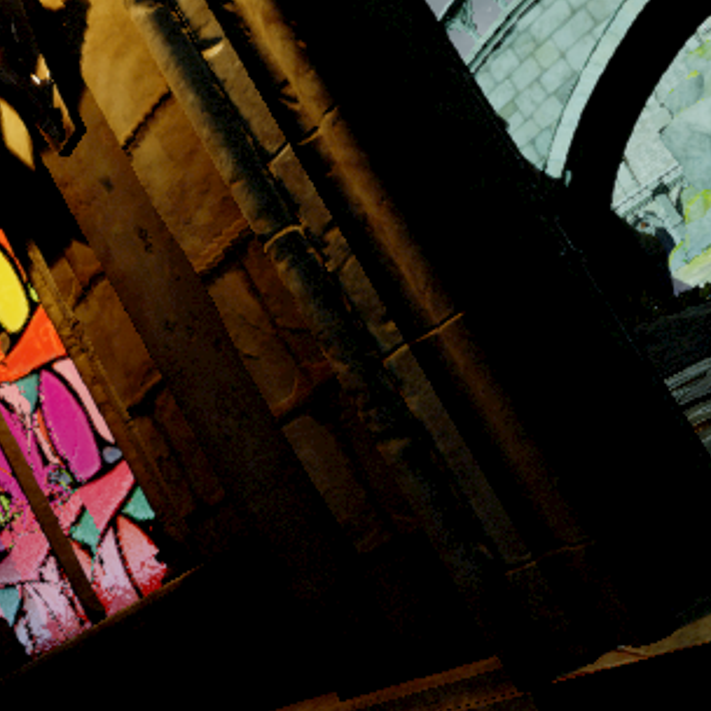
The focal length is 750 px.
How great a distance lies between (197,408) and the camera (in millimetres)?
1865

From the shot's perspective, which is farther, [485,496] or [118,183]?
[118,183]

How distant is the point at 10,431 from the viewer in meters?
2.95

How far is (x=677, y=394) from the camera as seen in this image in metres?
5.57

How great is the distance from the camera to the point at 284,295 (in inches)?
66.1

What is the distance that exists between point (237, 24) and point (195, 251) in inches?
18.9

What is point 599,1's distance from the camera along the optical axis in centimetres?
1475

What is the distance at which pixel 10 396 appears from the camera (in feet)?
51.9

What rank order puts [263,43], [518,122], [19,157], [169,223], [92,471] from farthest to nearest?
1. [518,122]
2. [92,471]
3. [19,157]
4. [169,223]
5. [263,43]

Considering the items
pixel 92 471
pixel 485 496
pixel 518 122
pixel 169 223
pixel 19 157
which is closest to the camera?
pixel 485 496

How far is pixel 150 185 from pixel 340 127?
21.0 inches

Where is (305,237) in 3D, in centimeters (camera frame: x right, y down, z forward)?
(-12, -24, 160)

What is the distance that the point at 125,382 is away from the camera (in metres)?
2.13

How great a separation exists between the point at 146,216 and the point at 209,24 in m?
0.45

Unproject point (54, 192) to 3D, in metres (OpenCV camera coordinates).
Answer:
(-0.89, -0.47, 2.16)

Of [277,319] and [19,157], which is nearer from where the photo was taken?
[277,319]

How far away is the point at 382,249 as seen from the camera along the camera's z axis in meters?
1.58

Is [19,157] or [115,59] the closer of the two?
[115,59]

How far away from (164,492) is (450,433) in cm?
98

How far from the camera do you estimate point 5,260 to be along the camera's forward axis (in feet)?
20.4

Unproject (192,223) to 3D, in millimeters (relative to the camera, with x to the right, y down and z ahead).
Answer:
(-394, -303, 1782)

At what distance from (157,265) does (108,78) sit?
45 centimetres

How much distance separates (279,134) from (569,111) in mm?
14646
